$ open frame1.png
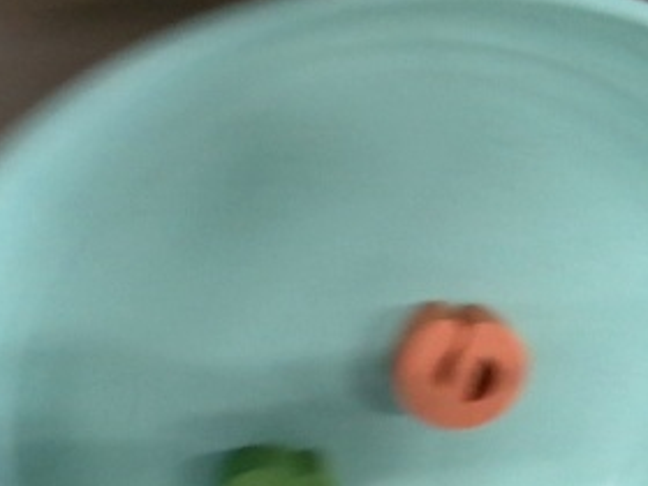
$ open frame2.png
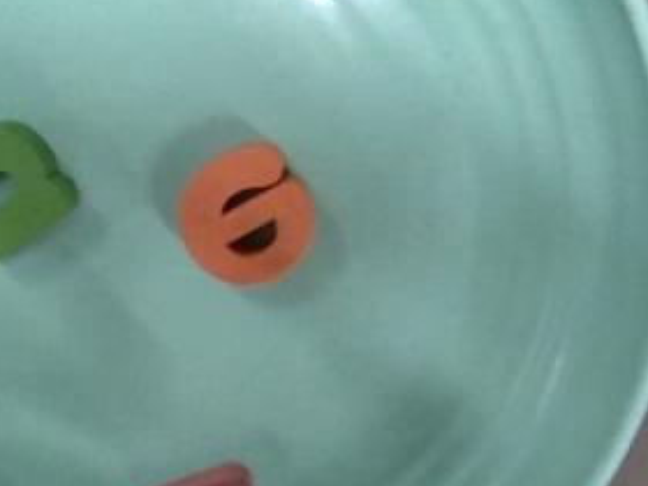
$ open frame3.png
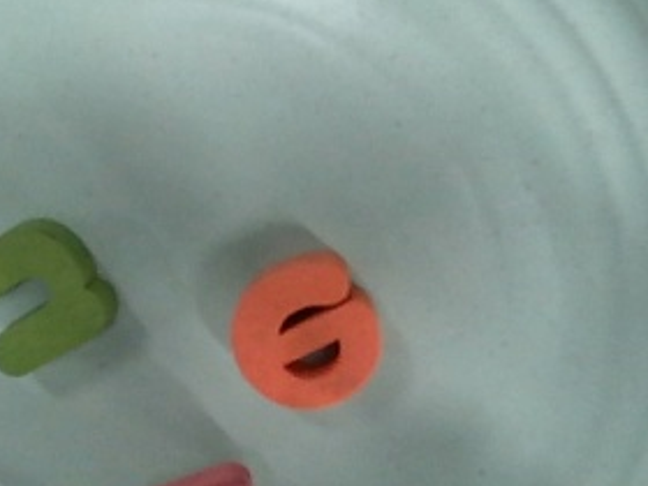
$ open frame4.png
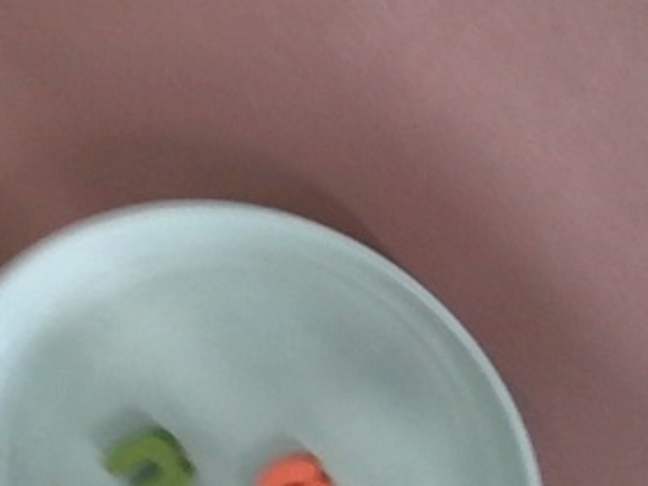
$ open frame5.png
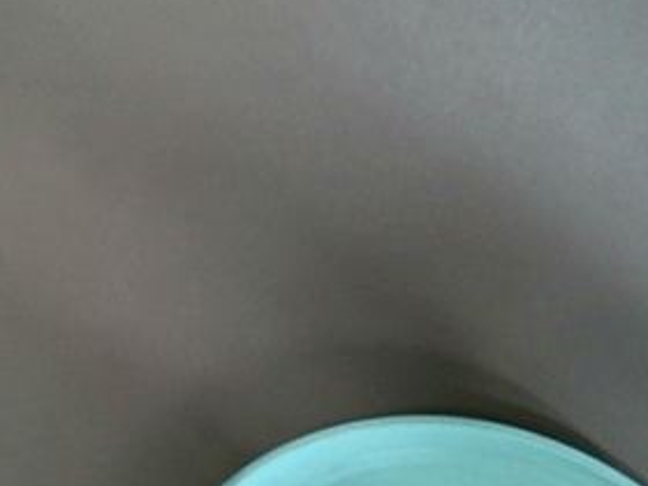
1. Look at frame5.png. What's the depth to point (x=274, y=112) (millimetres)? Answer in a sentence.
Point (x=274, y=112) sits about 292 millimeters away.
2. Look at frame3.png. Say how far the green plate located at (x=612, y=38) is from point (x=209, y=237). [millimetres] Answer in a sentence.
I'd say 72 millimeters.
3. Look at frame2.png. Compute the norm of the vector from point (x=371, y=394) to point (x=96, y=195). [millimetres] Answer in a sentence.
I get 69 millimeters.
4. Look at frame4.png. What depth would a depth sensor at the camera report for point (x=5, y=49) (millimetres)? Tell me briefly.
Depth: 284 millimeters.
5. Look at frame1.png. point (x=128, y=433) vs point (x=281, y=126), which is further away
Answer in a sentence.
Point (x=128, y=433) is further away.
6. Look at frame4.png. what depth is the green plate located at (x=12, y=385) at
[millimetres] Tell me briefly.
Depth: 288 millimeters.
